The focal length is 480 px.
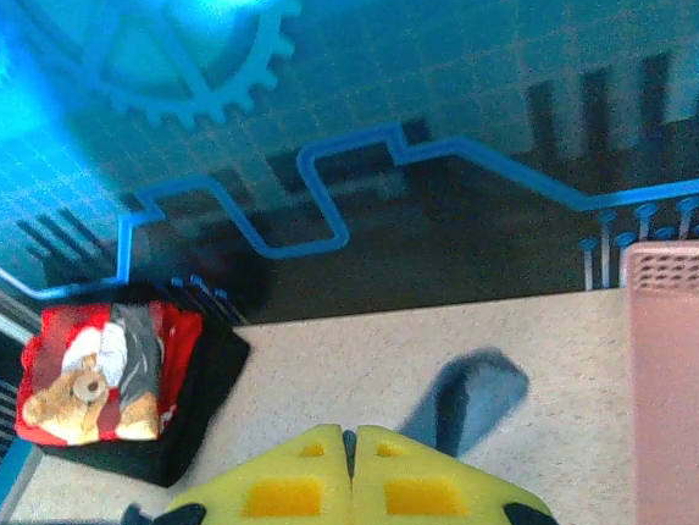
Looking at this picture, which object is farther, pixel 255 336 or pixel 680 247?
pixel 255 336

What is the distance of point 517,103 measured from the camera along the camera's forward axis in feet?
1.371

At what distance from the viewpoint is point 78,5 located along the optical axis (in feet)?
1.342

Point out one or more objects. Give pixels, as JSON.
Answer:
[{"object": "strip", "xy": [466, 403]}]

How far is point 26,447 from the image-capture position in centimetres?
80.9

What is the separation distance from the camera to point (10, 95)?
1.612 feet

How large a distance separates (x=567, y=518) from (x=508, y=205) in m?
0.312

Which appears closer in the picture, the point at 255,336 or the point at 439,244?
the point at 439,244

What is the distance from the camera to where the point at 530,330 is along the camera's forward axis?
584 millimetres

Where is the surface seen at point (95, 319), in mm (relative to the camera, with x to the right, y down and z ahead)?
(-375, 84, 696)

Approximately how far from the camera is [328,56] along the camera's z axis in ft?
1.355

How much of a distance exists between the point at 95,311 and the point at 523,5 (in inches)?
26.29

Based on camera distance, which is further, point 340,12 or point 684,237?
point 684,237

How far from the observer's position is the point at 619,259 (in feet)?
1.774

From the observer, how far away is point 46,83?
475 millimetres

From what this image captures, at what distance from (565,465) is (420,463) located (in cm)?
48.5

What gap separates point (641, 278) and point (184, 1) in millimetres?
528

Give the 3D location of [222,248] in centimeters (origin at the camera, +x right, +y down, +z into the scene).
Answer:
(-16.9, -1.9, 63.5)
